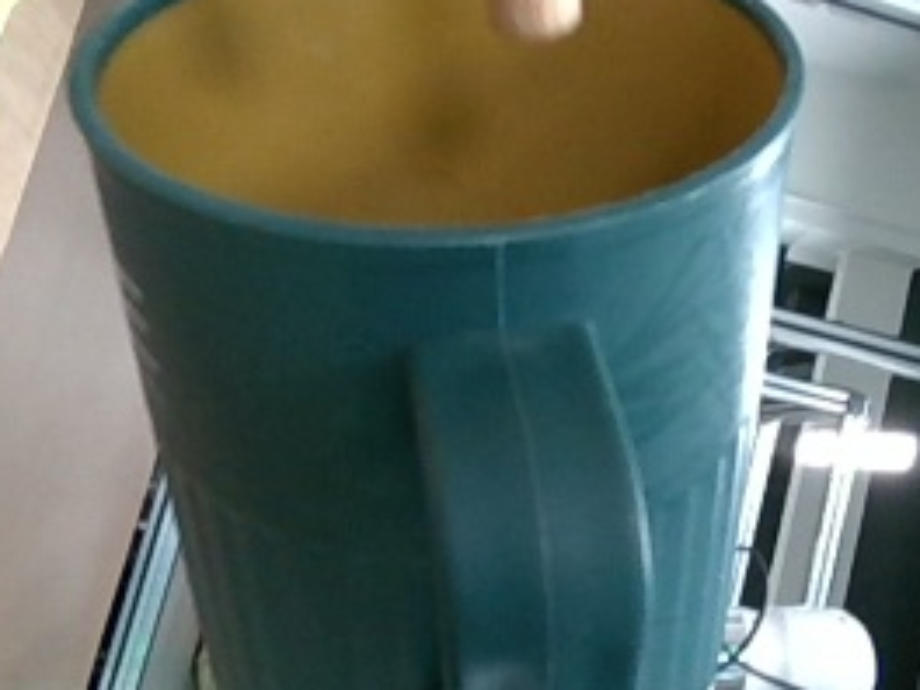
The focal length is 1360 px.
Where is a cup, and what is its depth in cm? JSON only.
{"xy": [444, 270], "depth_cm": 11.4}
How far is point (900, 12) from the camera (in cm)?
77.9
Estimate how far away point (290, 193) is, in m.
0.175
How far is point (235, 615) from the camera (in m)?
0.150
